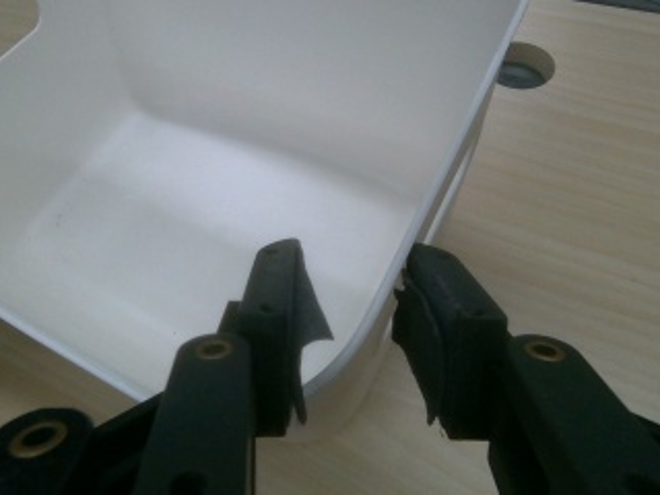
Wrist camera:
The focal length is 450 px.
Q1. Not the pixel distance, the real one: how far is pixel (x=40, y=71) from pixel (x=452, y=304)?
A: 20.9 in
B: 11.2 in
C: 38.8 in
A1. B: 11.2 in

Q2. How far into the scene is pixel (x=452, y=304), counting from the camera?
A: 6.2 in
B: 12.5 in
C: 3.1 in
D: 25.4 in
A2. C: 3.1 in

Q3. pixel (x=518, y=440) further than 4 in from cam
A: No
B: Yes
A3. A: No

